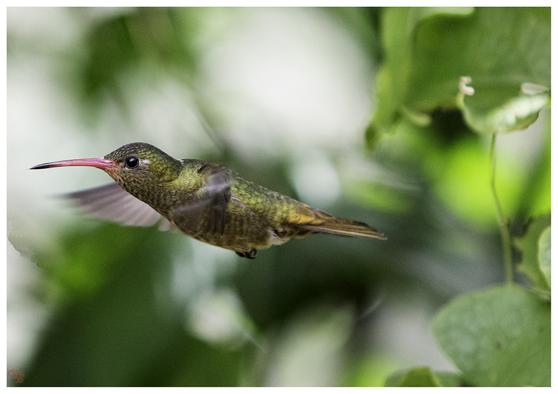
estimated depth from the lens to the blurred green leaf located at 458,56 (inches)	7.1
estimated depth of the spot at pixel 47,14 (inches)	8.1
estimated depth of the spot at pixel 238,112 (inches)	8.4
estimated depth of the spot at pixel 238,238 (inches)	5.5
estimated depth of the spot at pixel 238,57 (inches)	8.8
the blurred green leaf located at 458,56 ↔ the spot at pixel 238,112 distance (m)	0.078
